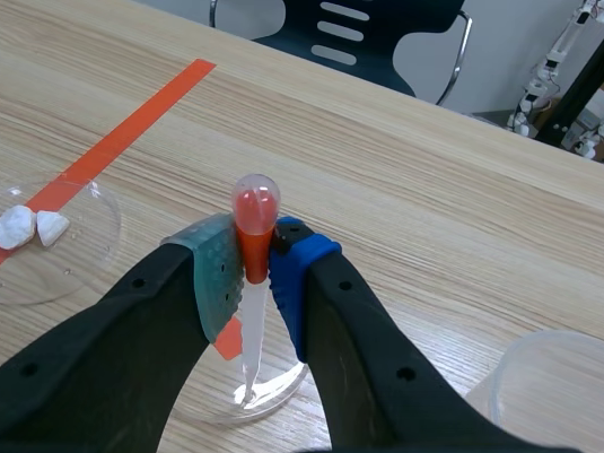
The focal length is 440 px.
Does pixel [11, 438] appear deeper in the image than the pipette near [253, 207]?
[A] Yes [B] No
[B]
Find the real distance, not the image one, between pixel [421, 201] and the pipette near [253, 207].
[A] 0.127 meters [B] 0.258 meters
[B]
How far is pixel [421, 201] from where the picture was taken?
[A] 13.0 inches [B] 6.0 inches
[A]
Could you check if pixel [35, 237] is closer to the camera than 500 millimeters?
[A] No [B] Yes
[B]
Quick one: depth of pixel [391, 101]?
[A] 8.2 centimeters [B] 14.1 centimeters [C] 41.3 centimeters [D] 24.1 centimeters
[C]
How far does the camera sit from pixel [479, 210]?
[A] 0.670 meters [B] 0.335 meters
[B]
